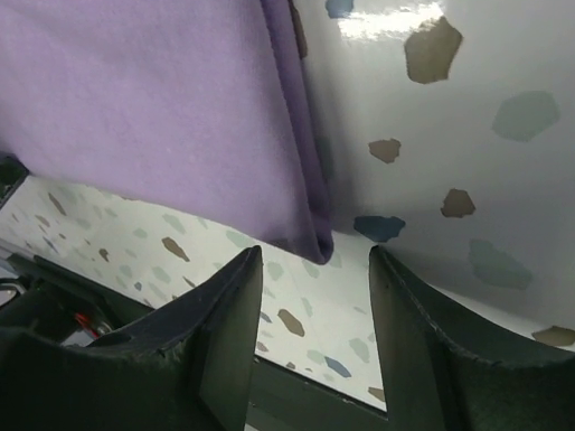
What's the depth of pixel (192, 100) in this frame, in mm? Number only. 128
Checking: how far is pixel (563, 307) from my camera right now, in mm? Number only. 115
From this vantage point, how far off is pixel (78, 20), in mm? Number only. 133
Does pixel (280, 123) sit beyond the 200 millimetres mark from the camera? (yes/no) no
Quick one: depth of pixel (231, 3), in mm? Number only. 100
